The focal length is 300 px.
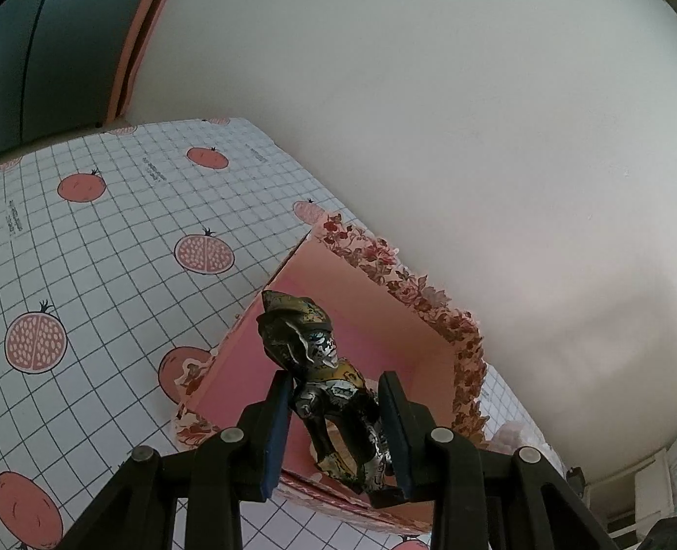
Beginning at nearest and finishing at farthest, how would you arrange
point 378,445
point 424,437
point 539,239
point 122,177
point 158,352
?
point 424,437 → point 378,445 → point 158,352 → point 122,177 → point 539,239

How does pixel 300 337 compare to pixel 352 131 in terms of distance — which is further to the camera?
pixel 352 131

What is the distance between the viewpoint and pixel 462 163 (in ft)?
1.438

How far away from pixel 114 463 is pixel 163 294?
0.507 ft

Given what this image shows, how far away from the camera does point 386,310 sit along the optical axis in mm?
318

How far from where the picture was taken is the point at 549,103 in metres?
0.329

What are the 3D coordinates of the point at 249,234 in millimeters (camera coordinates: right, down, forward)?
(-107, -50, 347)

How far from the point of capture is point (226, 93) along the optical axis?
0.546 metres

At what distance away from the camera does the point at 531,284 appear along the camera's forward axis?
18.29 inches

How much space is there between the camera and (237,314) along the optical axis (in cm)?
26.8

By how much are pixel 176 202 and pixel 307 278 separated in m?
0.186

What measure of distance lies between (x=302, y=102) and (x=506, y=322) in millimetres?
572

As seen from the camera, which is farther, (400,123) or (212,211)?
(400,123)

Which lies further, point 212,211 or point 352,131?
point 352,131

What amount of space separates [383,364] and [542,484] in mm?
287

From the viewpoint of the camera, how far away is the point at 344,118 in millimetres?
483

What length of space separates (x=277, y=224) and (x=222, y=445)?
0.345 m

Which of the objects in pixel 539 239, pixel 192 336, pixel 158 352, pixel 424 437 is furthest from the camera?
pixel 539 239

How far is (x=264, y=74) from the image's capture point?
49.7cm

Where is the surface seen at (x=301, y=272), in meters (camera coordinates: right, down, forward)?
(-0.039, -0.003, 0.311)

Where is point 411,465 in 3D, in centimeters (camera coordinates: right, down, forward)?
(1.9, 4.8, 6.3)

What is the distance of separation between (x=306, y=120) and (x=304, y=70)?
0.106 metres

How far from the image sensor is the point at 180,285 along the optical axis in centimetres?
25.3
